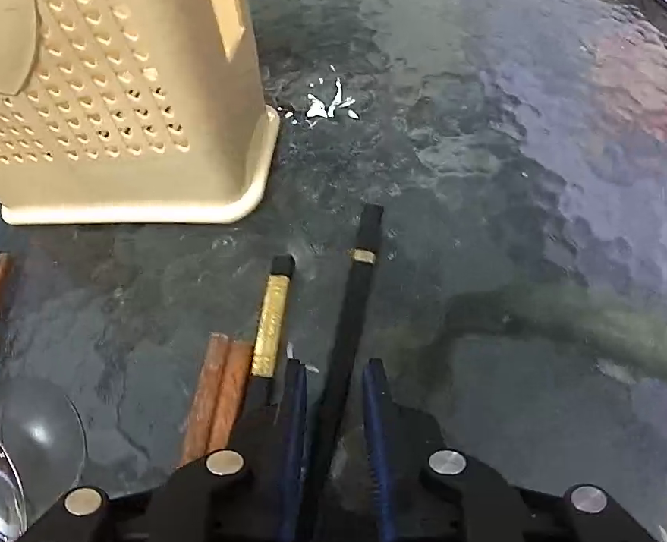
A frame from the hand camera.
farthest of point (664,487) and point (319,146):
Point (319,146).
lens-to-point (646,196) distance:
161 millimetres.
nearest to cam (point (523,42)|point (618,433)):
Point (618,433).
